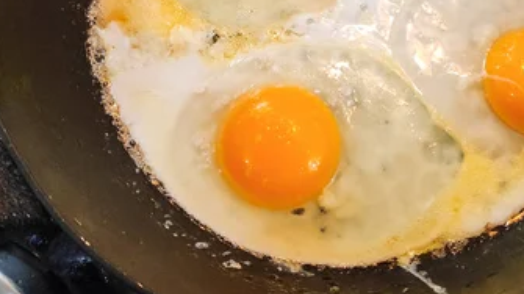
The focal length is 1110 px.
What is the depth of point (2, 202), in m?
0.30
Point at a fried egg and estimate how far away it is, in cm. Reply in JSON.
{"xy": [343, 43], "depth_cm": 37.1}
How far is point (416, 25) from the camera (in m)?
0.37
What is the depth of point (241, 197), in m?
0.35
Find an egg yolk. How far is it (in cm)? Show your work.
Position in the image: (279, 146)
Edge pixels: (241, 196), (316, 96)
Size in the image = √((316 - 241)² + (196 - 96)²) = 125 px
Physical size ≈ 3.9 cm
Distance = focal length × physical size / size in the image = 1110 × 3.9 / 125 = 34.6 cm
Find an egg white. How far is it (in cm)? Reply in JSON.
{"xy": [373, 25], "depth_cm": 37.3}
